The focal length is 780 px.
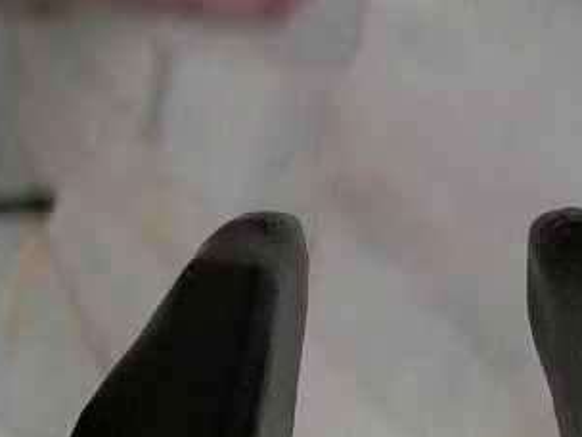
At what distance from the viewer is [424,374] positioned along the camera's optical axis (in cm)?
66.4

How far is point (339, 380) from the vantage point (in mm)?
694

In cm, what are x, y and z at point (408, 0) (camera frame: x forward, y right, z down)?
(67.8, 10.5, -19.6)

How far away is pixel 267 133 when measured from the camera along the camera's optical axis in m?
0.730

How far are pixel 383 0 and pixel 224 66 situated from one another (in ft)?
0.555

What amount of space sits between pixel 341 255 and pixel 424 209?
86 millimetres

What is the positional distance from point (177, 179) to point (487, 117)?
0.309 m

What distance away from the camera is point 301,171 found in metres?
0.714

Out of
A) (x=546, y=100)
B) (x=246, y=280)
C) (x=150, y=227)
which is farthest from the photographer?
(x=150, y=227)

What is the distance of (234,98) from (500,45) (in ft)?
0.844

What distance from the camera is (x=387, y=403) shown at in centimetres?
67.6

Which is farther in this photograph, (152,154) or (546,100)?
(152,154)

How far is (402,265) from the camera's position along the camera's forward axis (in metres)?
0.674

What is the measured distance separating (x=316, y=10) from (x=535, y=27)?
202 mm

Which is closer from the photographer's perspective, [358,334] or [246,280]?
[246,280]

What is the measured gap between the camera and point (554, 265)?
0.089m

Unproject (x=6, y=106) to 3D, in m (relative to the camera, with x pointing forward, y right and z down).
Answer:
(0.859, -0.306, -0.123)

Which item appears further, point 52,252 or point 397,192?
point 52,252

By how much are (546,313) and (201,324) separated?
0.046 metres

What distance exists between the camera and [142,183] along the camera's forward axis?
79.1 cm

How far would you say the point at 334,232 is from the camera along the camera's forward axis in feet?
2.293

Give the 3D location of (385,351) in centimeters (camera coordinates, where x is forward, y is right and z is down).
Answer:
(67.7, 8.3, 11.5)

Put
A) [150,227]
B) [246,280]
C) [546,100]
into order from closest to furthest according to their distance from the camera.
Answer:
[246,280] < [546,100] < [150,227]
